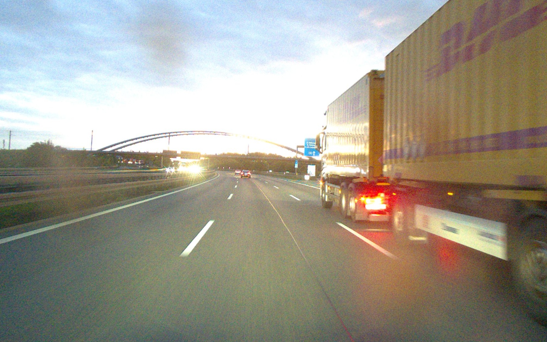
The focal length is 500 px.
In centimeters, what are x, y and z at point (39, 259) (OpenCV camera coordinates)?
(-389, 140, 837)

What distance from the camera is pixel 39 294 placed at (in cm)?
608

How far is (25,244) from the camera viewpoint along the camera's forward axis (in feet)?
32.4

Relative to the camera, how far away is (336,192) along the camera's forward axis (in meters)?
19.0

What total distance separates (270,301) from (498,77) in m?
3.74

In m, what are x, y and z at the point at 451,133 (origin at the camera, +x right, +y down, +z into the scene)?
(2.63, -0.53, 7.42)

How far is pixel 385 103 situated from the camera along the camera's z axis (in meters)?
11.7

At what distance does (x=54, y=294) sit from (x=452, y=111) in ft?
19.5

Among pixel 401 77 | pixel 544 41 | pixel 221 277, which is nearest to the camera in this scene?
pixel 544 41

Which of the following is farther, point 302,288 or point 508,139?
point 302,288

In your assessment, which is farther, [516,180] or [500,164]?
[500,164]

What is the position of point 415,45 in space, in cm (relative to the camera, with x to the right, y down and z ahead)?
(262, -220, 926)

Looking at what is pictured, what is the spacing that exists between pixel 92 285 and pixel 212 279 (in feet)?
5.20

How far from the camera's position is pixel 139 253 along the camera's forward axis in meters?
9.17

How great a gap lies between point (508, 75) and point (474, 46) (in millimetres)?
1044

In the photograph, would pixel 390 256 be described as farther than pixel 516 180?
Yes

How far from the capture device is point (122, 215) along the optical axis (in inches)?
645

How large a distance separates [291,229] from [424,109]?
533 cm

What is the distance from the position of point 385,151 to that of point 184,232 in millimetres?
5199

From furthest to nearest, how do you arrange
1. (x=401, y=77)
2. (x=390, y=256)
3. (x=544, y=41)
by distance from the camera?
(x=401, y=77) > (x=390, y=256) > (x=544, y=41)

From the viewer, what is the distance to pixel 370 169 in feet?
41.9

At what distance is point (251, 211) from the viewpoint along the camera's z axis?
61.2 feet

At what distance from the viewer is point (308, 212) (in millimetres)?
18543
